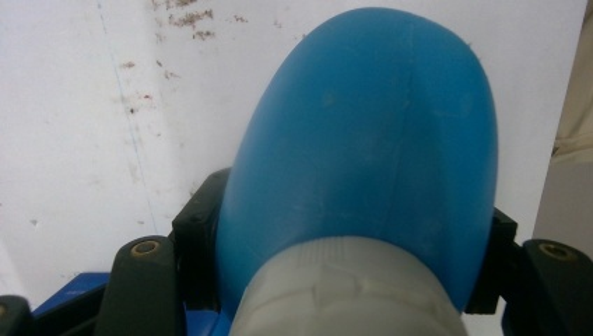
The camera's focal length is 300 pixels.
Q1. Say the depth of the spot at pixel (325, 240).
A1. around 6.8 centimeters

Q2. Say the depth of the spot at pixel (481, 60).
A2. around 18.8 centimeters

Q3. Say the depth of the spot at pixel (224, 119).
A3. around 22.8 centimeters

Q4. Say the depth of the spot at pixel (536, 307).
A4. around 6.2 centimeters

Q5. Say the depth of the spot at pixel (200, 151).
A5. around 23.6 centimeters

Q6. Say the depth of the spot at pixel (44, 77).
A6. around 22.6 centimeters

